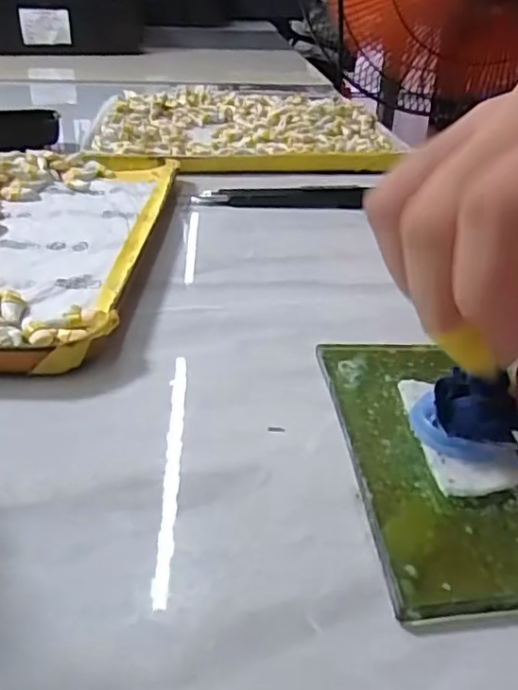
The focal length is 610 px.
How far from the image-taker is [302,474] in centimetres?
17.2

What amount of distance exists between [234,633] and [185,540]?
0.027 metres

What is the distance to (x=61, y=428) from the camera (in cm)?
18.7

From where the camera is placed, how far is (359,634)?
0.133 meters

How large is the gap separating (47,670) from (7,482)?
0.057m

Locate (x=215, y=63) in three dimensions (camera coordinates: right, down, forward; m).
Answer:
(-0.078, -0.502, 1.060)

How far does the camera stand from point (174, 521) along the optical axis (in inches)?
6.17

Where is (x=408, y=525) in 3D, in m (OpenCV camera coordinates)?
(0.036, 0.043, 0.152)

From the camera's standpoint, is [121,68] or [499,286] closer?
[499,286]

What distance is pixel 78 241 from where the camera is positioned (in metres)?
0.304

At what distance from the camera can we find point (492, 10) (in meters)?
0.731

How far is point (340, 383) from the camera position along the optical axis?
20.4 centimetres

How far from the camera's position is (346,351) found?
0.722ft

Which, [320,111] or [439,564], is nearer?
[439,564]

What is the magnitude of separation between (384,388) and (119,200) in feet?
0.721

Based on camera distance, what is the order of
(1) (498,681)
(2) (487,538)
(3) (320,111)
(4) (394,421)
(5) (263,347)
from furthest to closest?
(3) (320,111) > (5) (263,347) > (4) (394,421) > (2) (487,538) > (1) (498,681)

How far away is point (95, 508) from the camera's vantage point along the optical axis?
0.525ft

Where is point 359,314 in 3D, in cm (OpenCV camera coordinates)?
(4.2, -1.3, 25.5)

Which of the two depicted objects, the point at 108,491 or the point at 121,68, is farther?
the point at 121,68

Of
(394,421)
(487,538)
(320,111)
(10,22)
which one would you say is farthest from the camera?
(10,22)

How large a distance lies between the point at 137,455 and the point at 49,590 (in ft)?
0.154

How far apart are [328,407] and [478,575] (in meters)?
0.071

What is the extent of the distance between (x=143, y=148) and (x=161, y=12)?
44.47 inches
